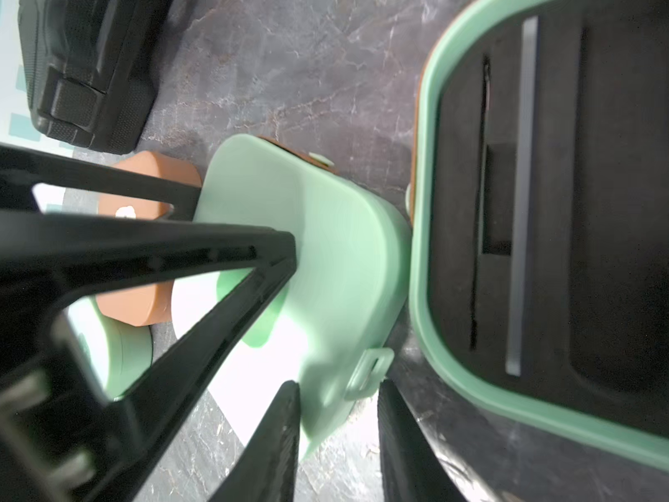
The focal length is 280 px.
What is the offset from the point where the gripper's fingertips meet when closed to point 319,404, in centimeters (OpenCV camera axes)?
(-0.8, 0.1, 0.2)

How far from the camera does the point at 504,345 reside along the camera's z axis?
80 mm

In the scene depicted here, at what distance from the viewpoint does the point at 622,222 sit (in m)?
0.068

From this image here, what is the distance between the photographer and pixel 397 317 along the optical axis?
101 millimetres

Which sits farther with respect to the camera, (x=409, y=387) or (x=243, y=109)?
(x=243, y=109)

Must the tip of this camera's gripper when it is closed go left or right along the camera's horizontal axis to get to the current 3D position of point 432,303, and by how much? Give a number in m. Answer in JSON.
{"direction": "right", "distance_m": 0.029}

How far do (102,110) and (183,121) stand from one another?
0.067 metres

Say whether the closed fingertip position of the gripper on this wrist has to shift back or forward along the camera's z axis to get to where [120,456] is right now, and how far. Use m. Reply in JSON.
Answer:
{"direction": "back", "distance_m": 0.031}

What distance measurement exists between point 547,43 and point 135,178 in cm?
16.6

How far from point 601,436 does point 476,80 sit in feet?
0.307

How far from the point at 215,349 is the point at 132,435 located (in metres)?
0.025

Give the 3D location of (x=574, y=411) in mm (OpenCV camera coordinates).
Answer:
(59, 36, 68)

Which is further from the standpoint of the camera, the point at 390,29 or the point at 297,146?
the point at 297,146

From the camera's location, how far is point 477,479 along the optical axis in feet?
0.308

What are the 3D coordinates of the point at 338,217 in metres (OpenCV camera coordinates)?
(0.002, -0.011, 0.099)

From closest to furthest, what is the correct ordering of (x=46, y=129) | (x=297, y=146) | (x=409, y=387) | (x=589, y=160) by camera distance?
1. (x=589, y=160)
2. (x=409, y=387)
3. (x=297, y=146)
4. (x=46, y=129)

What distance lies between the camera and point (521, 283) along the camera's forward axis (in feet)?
0.260

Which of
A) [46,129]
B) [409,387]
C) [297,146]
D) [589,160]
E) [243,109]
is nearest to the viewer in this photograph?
[589,160]

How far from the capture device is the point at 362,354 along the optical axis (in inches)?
3.74

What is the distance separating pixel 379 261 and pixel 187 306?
0.110 m

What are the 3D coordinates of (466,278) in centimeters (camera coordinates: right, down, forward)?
(4.2, 0.8, 8.8)

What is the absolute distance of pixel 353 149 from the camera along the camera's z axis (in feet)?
0.419

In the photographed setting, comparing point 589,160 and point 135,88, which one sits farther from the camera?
point 135,88

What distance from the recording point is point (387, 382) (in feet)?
0.298

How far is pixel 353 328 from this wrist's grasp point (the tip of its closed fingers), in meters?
0.025

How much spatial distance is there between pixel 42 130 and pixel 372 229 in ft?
0.906

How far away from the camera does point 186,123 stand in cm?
21.6
